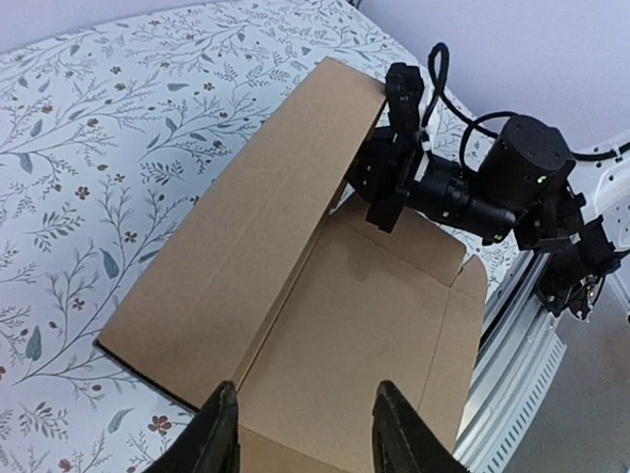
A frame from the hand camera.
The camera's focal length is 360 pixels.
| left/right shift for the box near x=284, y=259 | 1.1 cm to the left |
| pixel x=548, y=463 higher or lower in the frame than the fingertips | lower |
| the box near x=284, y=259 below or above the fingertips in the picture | above |
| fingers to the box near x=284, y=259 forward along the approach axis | 8.3 cm |
